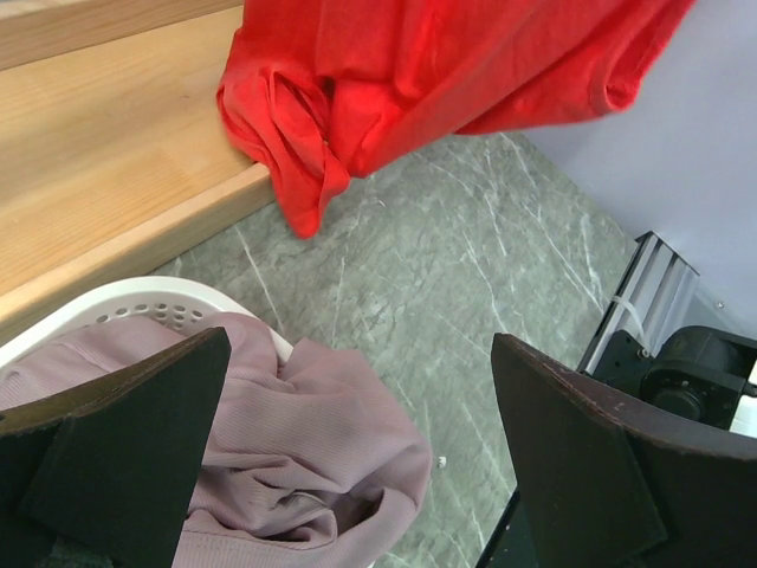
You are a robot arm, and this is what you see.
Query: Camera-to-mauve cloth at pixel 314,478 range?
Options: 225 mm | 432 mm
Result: 225 mm
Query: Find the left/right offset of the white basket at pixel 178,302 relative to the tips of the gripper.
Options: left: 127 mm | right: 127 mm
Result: left: 127 mm
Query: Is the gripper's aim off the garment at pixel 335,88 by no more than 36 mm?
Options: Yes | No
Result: No
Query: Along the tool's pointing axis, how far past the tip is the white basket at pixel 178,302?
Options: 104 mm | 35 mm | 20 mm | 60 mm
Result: 104 mm
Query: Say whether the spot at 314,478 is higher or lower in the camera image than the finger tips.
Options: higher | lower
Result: lower
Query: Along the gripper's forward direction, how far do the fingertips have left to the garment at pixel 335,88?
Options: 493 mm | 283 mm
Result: 283 mm
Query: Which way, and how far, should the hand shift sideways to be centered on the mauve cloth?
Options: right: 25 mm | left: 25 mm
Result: left: 25 mm
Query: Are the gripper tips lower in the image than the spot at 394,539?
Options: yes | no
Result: no
